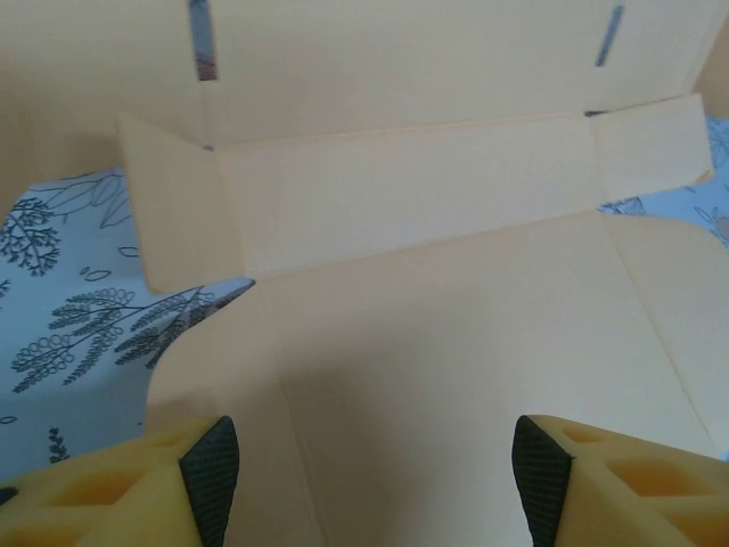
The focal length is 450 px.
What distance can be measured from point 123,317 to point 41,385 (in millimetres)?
24

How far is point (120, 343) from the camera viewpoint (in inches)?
4.57

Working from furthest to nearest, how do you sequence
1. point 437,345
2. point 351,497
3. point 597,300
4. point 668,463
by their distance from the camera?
point 597,300, point 437,345, point 351,497, point 668,463

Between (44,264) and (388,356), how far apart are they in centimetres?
9.8

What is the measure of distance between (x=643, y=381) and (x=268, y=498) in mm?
134

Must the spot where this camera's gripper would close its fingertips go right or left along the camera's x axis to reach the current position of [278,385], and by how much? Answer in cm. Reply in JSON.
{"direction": "left", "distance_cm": 2.7}

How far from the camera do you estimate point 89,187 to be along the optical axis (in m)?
0.13

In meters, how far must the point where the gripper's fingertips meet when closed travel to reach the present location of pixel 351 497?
0.04

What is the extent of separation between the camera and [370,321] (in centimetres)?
13.8

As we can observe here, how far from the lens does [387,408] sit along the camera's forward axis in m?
0.13

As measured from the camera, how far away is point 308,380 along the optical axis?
0.13 m

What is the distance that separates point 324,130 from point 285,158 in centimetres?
1.7

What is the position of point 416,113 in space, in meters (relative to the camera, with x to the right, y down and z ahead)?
(0.018, -0.059, 0.162)

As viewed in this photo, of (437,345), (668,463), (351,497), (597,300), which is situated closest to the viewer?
(668,463)

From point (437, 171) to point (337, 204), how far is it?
4.2 cm

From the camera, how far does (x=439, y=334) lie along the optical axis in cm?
14.3

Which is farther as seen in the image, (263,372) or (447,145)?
(447,145)

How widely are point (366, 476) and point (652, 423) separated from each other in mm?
104

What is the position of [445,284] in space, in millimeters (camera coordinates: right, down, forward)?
(26, 3, 149)

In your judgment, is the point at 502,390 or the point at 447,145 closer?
the point at 502,390

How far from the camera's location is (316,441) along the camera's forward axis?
121 mm

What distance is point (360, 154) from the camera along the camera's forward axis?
6.19 inches

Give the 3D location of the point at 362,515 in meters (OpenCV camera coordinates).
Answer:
(-0.002, 0.065, 0.118)

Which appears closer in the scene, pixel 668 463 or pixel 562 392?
pixel 668 463

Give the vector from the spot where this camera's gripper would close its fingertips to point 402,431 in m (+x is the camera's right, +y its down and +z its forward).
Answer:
(0.008, 0.011, 0.035)

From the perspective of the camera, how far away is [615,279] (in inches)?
6.73

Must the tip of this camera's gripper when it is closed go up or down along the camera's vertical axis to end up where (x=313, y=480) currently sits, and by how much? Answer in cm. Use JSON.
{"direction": "down", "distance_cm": 2.1}
